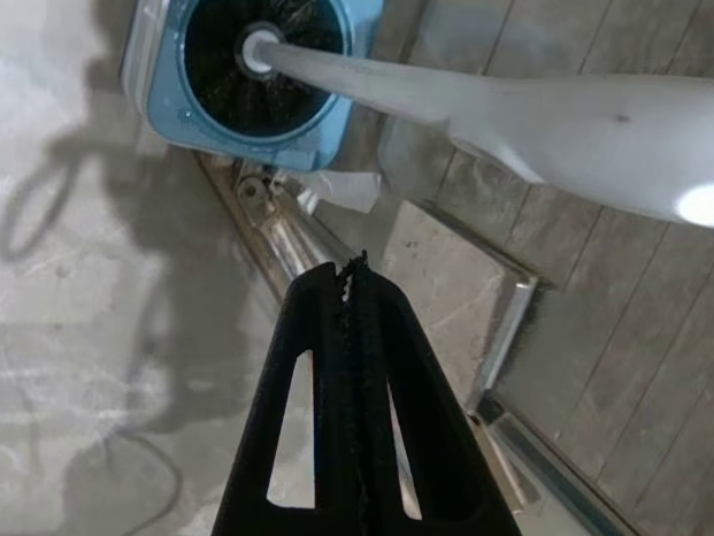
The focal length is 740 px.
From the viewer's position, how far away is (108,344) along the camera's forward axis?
554mm

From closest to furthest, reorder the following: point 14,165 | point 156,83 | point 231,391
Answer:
point 156,83, point 14,165, point 231,391

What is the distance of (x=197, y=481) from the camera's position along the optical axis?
63.1cm

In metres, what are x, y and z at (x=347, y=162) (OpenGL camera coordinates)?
(-0.006, 0.053, -0.389)

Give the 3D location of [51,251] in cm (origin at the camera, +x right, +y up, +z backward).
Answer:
(-21.8, 1.2, -51.2)

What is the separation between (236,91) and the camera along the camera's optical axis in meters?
0.364

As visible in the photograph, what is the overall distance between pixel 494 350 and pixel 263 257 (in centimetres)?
30.5

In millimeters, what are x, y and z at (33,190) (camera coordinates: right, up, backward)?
(-221, 54, -493)

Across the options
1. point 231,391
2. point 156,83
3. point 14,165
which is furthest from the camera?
point 231,391

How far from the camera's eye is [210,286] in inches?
22.57

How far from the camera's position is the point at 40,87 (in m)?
0.475

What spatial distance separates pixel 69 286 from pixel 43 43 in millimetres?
168

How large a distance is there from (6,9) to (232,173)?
174mm

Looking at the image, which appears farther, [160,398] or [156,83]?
[160,398]

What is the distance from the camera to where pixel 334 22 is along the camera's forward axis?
370 millimetres

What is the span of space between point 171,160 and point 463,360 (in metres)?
0.318

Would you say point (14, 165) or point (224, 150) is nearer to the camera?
point (224, 150)

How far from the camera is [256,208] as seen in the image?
0.514m

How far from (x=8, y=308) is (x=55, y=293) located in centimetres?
3.5

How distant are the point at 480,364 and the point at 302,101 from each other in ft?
0.559

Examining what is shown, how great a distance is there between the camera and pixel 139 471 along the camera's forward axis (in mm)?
604

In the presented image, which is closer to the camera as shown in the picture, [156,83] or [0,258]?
[156,83]

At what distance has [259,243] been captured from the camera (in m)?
0.545
